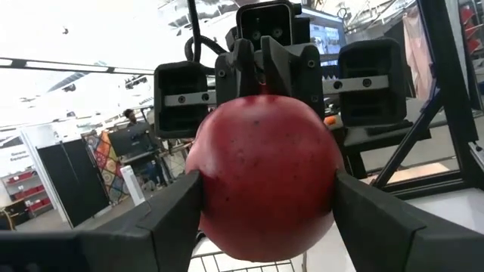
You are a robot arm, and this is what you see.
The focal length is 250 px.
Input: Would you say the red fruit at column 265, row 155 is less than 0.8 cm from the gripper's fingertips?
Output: no
